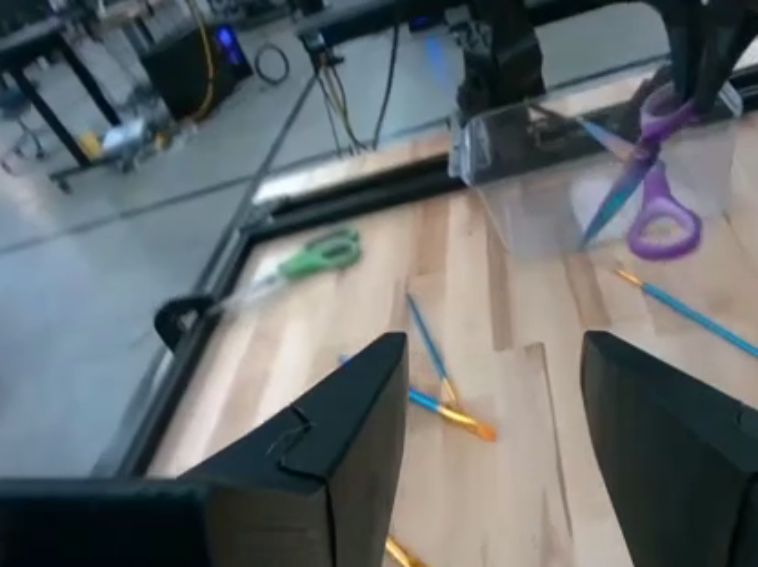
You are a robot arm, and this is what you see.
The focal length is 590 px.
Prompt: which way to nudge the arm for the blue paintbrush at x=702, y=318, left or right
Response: Confirmed: right.

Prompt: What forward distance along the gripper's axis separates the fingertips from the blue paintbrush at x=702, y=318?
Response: 31.1 cm from the fingertips.

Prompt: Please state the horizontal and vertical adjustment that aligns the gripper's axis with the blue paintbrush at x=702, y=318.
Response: The gripper should go 18.8 cm right and 14.8 cm down.

